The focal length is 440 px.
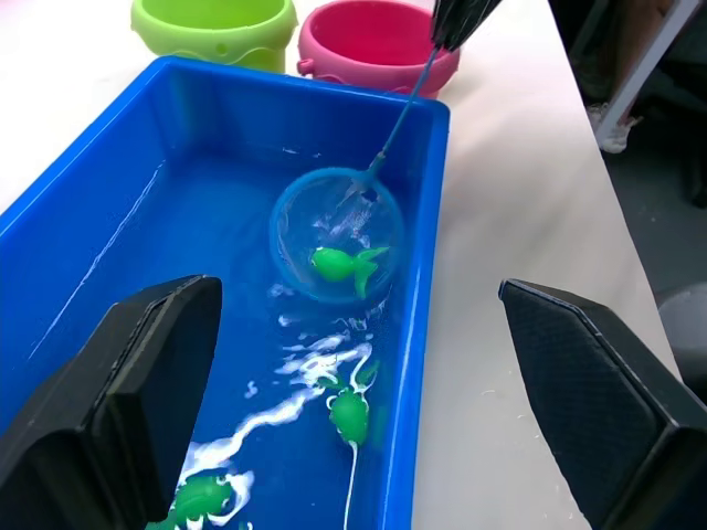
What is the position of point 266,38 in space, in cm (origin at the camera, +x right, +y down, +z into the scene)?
(-5.2, -14.7, 27.2)

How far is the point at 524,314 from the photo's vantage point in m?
0.09

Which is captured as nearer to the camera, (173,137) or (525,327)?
(525,327)

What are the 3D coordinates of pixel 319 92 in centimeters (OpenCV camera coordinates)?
(-1.7, -10.3, 25.2)

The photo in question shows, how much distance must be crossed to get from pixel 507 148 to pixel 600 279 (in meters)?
0.14

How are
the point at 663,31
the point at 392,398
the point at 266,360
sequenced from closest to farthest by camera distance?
1. the point at 392,398
2. the point at 266,360
3. the point at 663,31

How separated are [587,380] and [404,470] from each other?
0.08 metres

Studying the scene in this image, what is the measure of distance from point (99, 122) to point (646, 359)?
24.5 cm

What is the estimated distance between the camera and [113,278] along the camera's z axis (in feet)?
0.75

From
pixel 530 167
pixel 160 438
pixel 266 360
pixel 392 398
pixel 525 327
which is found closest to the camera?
pixel 160 438

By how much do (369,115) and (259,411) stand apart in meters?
0.17

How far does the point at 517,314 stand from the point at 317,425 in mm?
120

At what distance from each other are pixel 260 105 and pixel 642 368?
0.25m

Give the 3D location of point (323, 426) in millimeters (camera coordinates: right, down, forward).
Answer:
(-11, 67, 186)

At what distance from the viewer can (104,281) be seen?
227 mm

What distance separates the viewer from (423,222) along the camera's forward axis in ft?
0.62

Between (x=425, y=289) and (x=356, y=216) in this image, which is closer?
(x=425, y=289)

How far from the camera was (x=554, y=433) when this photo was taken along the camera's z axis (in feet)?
0.25

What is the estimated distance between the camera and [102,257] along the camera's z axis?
0.761ft

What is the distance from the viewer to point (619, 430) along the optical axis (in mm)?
61

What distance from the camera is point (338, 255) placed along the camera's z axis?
22.0 centimetres

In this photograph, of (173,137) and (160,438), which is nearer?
(160,438)

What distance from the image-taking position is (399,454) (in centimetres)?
13.2
